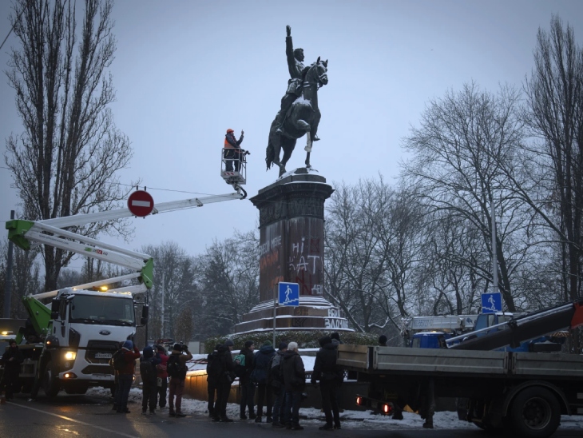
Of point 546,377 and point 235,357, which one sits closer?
point 546,377

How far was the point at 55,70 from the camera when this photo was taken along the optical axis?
32.3 meters

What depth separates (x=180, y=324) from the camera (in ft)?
189

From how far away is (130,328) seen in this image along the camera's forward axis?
71.7 feet

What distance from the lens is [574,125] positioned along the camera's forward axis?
31250mm

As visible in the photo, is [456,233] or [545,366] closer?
[545,366]

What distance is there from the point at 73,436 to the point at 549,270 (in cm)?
2529

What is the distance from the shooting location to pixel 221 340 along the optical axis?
30.4 meters

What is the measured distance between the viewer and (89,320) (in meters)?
21.3

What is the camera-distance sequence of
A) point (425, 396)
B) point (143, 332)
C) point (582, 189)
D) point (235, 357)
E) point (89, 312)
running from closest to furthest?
point (425, 396)
point (235, 357)
point (89, 312)
point (582, 189)
point (143, 332)

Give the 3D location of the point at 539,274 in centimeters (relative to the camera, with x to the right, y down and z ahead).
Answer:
(1149, 257, 3409)

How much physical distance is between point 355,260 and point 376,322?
18676 millimetres

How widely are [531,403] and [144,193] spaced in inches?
485

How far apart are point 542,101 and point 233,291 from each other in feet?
163

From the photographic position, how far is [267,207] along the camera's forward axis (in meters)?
30.8

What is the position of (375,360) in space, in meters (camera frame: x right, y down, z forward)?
(1.43, 2.39, 12.48)

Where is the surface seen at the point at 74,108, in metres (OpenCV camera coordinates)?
(-9.54, -4.87, 32.38)

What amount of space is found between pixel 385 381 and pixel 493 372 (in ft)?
6.29

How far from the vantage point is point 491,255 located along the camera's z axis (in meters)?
37.3

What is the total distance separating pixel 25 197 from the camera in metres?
31.9

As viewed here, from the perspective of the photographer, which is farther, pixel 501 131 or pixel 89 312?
pixel 501 131

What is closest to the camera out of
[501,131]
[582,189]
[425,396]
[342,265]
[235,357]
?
[425,396]

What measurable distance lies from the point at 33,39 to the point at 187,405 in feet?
63.5
